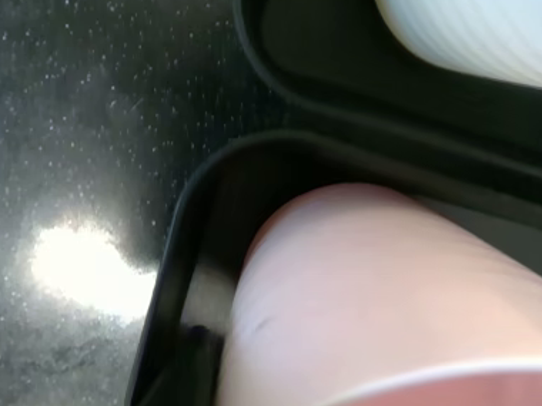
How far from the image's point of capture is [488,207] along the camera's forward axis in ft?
0.465

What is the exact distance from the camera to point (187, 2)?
12.3 cm

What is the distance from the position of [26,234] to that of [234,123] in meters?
0.070

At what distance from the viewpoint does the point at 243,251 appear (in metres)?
0.140

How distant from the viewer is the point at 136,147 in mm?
129

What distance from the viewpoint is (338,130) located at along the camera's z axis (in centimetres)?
13.7

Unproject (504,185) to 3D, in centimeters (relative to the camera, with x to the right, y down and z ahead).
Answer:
(6.4, -0.5, 14.1)

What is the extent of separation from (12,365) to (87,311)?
1.25 inches

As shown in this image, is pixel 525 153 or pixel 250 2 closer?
pixel 250 2

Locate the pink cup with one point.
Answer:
[397, 311]

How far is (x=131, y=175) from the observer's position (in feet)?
0.427

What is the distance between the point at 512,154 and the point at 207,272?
9.4 cm

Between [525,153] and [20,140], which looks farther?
[525,153]

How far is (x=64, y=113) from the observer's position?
0.124 m

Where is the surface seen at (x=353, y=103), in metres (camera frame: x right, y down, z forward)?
(0.022, -0.028, 0.134)

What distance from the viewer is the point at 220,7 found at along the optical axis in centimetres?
12.5
